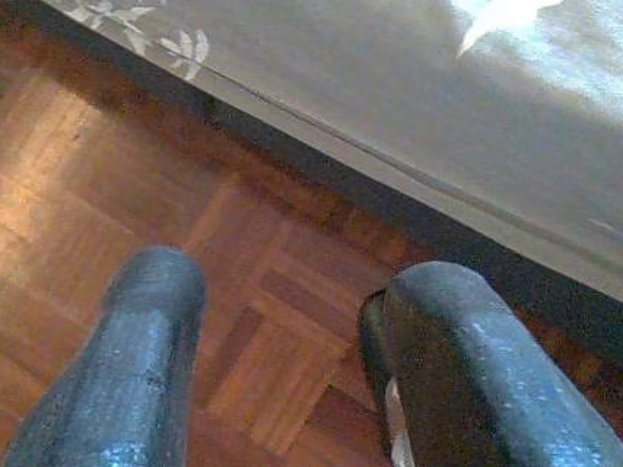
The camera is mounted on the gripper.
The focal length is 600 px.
> Which is farther out, pixel (525, 29) or pixel (134, 102)? Reply in plain English.
Pixel (134, 102) is more distant.
> Which is farther out, pixel (44, 202) or pixel (499, 76)? Reply in plain English.
Pixel (44, 202) is more distant.
> Which is farther out, pixel (489, 317) or pixel (574, 234)? Reply in plain English.
Pixel (574, 234) is more distant.
> distance pixel (499, 76) and pixel (489, 317)
Roughly is fine. Reply in plain English.
I'd say 25 cm.
> What's the camera depth reading for pixel (581, 118)? Roughly is fine. Reply in plain English.
Roughly 30 cm from the viewpoint.
> What is the distance between pixel (134, 102) and pixel (581, 118), measured point to point? Roughly is fine. Reply in plain English.
Around 52 cm.
> Pixel (574, 234) and pixel (44, 202): distance? Roughly is fine. Reply in plain English.
Roughly 55 cm.
